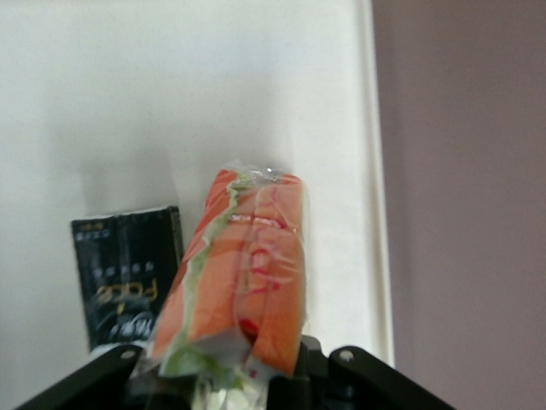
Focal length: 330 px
Operator: The surface at (x=54, y=102) — depth (centimetres)?
Robot: 19.6 centimeters.
Operator: What is the distance between the camera and the sandwich near (x=242, y=269) (centimetres)?
Robot: 9.9 centimeters.
Operator: Estimate the camera's range to the black box near (x=129, y=273). Measure in centimetres.
Robot: 17.2 centimeters.
